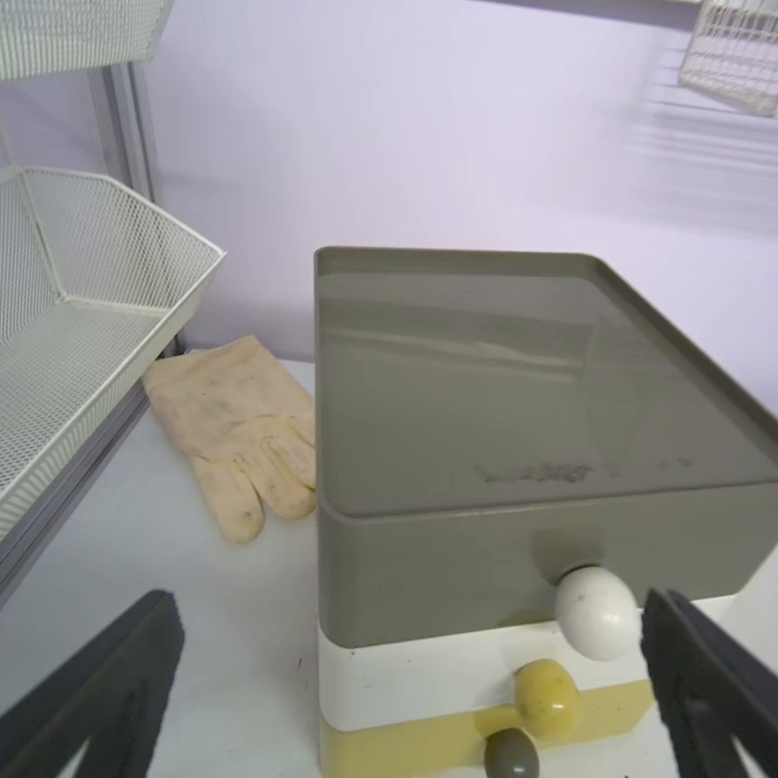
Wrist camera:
how far in front of the tool tip is the yellow knob at x=547, y=695, along the approach
(Unit: centimeters) Around 5.7cm
What lateral offset separates the white knob at x=593, y=620 from the gripper's fingertips? (Unit: centimeters) 6.2cm right
From the gripper's perspective, how far above or below its aim is the white knob at x=593, y=620? (Unit: centimeters) 6.6cm down
Which way to the yellow knob at x=547, y=695 from the tool tip, left or right? Right
How far forward along the tool axis does the white knob at x=593, y=620 sit relative to the gripper's fingertips? (Unit: centimeters) Around 4.5cm
